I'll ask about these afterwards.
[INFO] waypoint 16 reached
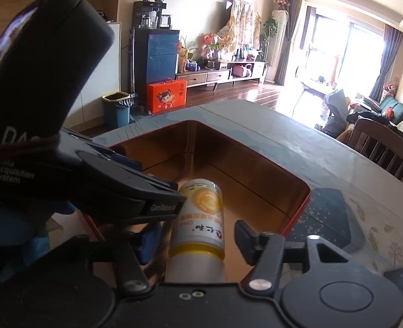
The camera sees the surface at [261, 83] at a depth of 162 inches.
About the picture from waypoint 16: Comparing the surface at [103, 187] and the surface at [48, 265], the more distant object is the surface at [103, 187].
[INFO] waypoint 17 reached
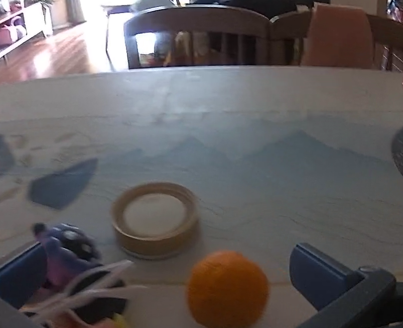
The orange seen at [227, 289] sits 8 inches from the camera.
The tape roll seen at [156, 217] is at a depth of 12 inches.
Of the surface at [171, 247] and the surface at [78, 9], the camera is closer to the surface at [171, 247].
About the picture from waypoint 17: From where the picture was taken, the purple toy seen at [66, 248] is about 10 inches away.
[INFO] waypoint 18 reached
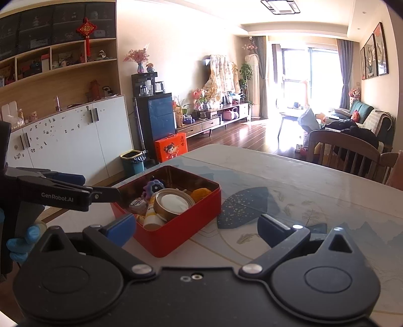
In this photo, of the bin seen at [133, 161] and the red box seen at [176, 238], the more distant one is the bin.
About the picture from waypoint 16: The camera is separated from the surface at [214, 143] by 11 inches.
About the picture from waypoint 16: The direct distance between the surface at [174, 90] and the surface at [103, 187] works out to 91 inches.
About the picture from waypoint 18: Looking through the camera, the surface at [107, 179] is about 80 inches away.
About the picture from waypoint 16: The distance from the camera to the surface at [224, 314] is 2 inches.
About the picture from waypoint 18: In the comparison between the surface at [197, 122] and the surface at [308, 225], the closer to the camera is the surface at [308, 225].
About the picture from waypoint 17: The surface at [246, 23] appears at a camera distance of 39 inches.
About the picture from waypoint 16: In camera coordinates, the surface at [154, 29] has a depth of 71 inches.
